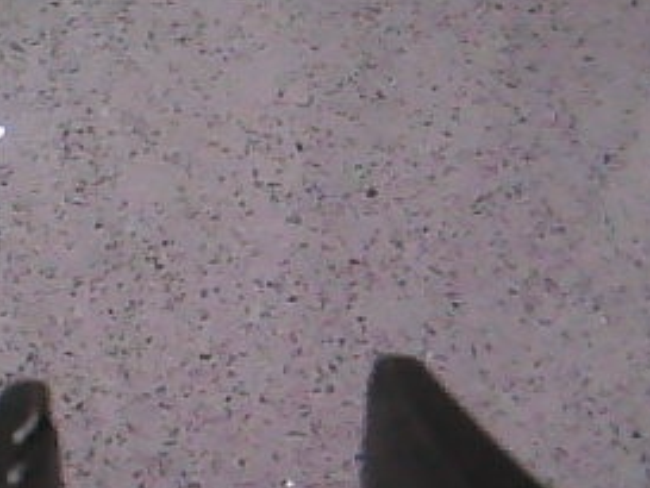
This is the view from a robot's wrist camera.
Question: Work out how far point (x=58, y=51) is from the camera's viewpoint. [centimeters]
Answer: 37.4cm

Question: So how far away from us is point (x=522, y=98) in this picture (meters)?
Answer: 0.378m

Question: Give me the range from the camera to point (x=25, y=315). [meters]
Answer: 0.328m

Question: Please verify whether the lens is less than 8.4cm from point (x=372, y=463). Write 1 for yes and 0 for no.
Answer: 0

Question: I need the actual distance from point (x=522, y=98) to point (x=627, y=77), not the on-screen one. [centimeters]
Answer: 3.5cm

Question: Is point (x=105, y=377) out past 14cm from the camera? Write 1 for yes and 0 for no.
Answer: 1

